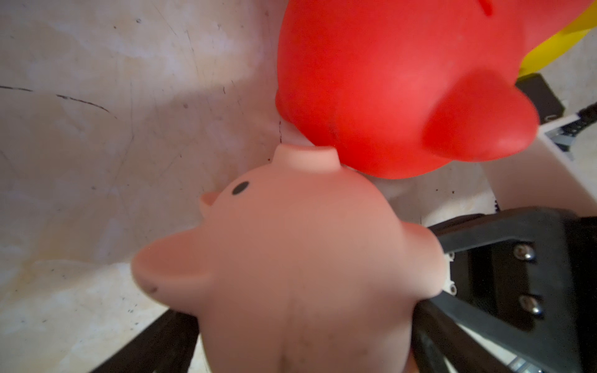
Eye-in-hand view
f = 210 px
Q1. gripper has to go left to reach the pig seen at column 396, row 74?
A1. No.

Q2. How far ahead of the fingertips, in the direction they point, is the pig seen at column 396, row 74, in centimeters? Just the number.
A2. 1.8

